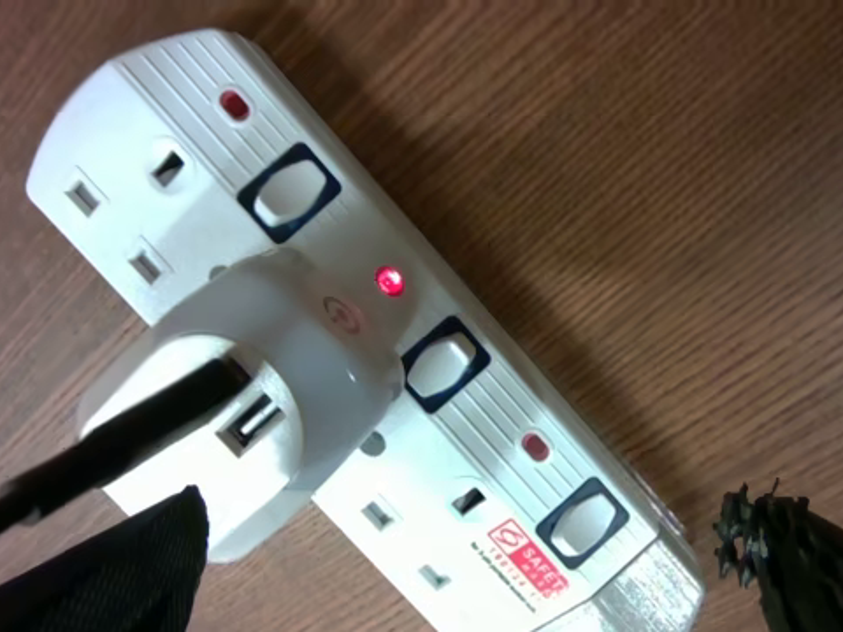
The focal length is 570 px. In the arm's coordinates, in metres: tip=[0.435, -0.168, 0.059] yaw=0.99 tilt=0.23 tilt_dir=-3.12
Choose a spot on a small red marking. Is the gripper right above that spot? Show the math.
Small red marking: at (531, 560)
Going straight down, the gripper lands at: (506, 411)
Gap right in the picture ≈ 0.008 m
Gap up in the picture ≈ -0.039 m
Picture right, in the arm's axes = (cos(yaw), sin(yaw)) = (cos(0.99), sin(0.99)) = (0.549, 0.836)
Picture up, in the arm's axes = (-sin(yaw), cos(yaw)) = (-0.836, 0.549)
Move = gap right × picture right + gap up × picture up = 0.008 × (0.549, 0.836) + (-0.039) × (-0.836, 0.549) = (0.037, -0.015) m
New position = tip + move = (0.435, -0.168) + (0.037, -0.015) = (0.472, -0.183) m
Length of the move = √(0.037² + (-0.015)²) = 0.040 m
Lined up (within 0.02 m)? 0.040 ≥ 0.02, so no
